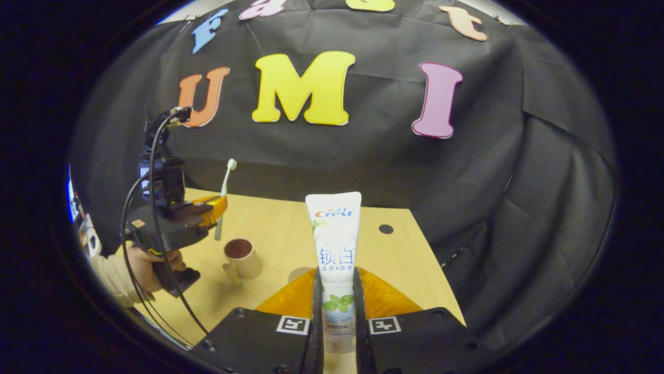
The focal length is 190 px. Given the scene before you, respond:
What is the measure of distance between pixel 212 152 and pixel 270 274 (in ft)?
1.985

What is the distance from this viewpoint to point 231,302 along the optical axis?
308 mm

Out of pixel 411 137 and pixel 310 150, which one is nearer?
pixel 411 137

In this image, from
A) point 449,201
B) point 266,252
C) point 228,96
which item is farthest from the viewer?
point 449,201

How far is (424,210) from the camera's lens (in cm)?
71.2

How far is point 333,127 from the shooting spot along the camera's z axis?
23.45 inches

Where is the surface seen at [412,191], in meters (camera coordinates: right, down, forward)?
(0.325, 0.022, 0.685)

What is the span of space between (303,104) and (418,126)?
399 millimetres

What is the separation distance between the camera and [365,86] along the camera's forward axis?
50.7cm

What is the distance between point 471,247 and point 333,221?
914 millimetres

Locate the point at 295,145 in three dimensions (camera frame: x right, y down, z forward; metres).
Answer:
(-0.133, -0.169, 0.639)

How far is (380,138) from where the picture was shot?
583mm

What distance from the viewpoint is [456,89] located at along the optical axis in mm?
421

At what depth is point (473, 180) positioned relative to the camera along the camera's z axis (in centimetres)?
57.4

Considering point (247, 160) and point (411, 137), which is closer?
point (411, 137)

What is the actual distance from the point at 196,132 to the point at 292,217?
2.046ft

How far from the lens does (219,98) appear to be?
0.550 m

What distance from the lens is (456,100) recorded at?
444 millimetres

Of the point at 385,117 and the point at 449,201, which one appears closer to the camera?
the point at 385,117

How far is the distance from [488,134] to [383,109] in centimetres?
44.1

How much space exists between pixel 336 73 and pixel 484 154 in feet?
2.136

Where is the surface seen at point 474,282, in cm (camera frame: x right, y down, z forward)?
(68.7, 53.1, 55.8)

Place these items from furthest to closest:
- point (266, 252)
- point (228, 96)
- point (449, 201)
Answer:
point (449, 201), point (228, 96), point (266, 252)
